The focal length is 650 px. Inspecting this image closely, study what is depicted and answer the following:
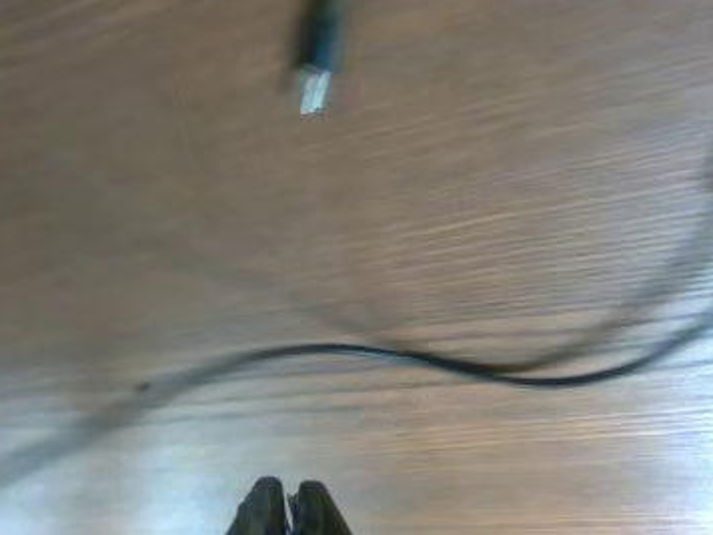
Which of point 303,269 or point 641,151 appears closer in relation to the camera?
point 641,151

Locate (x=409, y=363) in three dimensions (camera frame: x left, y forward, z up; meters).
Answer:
(-0.020, 0.262, -0.038)

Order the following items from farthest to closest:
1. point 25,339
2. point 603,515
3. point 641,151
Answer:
point 25,339, point 603,515, point 641,151

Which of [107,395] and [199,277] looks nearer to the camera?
[199,277]

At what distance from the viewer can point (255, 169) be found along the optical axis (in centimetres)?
24.1

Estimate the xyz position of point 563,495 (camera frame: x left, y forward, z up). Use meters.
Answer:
(-0.084, 0.273, -0.093)

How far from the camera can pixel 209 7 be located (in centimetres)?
22.0

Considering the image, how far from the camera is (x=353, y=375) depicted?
0.27m

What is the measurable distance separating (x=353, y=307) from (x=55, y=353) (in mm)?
150

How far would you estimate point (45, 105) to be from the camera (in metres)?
0.25

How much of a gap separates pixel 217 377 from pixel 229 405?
0.050ft

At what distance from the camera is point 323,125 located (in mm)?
229

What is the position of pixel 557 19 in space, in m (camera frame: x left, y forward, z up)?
(-0.060, 0.203, 0.075)

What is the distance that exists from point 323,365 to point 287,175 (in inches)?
3.21

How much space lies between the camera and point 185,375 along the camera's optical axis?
28.8 centimetres

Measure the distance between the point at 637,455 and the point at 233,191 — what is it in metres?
0.19

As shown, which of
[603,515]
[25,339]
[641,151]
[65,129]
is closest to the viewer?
[641,151]

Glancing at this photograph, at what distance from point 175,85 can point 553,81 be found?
0.427 feet

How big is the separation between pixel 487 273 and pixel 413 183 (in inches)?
1.68

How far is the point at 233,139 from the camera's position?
238 millimetres

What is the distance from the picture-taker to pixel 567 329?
243 millimetres

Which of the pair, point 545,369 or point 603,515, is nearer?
point 545,369

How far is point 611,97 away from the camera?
20.9 cm
